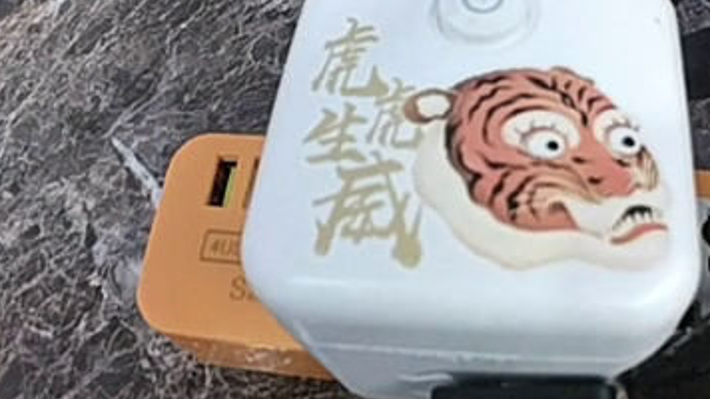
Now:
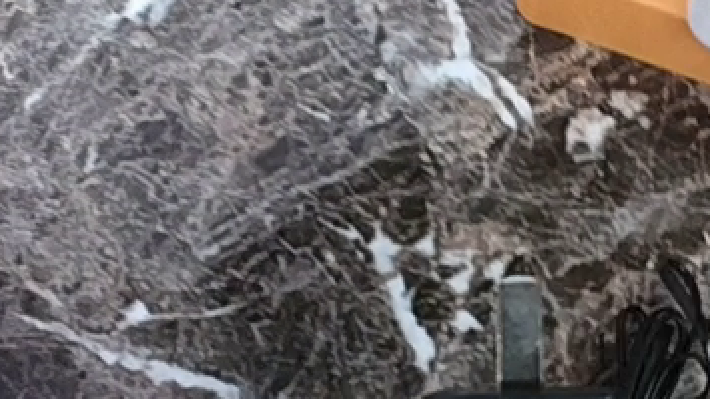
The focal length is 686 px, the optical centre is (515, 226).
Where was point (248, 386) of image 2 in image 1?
out of view
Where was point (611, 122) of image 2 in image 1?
hidden
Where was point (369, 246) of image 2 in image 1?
out of view
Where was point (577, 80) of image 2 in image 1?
hidden
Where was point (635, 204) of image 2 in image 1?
hidden
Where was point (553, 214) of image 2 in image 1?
out of view
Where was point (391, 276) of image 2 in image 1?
out of view
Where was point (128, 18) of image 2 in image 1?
out of view
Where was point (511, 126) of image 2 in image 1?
hidden
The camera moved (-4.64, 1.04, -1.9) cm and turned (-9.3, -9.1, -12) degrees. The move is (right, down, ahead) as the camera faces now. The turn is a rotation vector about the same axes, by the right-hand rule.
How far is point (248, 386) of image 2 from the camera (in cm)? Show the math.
In image 1: out of view, so can't triangulate
Depth by eye: about 17.7 cm
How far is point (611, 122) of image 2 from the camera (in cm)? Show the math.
In image 1: hidden, so can't triangulate
Depth by eye: about 19.3 cm
